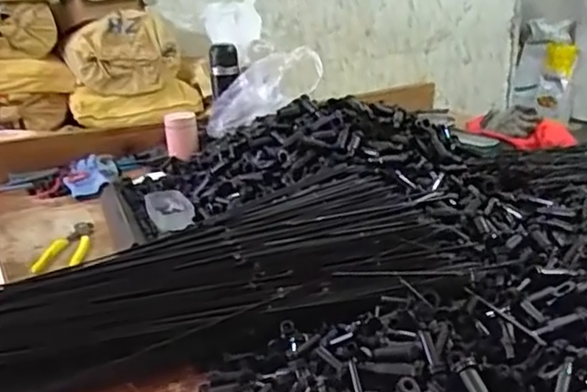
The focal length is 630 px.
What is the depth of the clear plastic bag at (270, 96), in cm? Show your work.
Endpoints: (208, 116), (321, 60)
Real size ≈ 25.8 cm
Apparent size = √((321 − 208)² + (116 − 60)²) = 126 px
Distance from the camera = focal length × real size / apparent size = 630 × 25.8 / 126 = 129.0 cm
